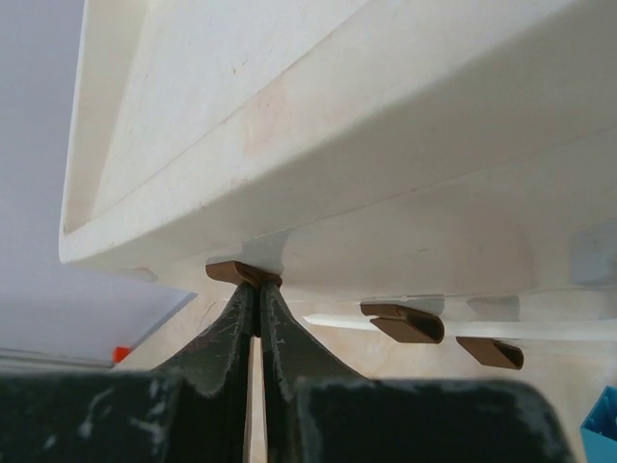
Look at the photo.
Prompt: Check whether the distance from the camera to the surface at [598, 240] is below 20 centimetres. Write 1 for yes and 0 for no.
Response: 1

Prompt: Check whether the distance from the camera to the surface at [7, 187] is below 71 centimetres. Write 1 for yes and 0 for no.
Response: 1

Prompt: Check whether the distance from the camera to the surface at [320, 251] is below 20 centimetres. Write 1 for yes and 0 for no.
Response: 1

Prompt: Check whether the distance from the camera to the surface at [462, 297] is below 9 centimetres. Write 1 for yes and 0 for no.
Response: 0

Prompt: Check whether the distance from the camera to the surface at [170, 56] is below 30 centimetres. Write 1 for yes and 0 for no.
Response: 1

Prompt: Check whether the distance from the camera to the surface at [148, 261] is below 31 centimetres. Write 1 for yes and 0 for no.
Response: 1

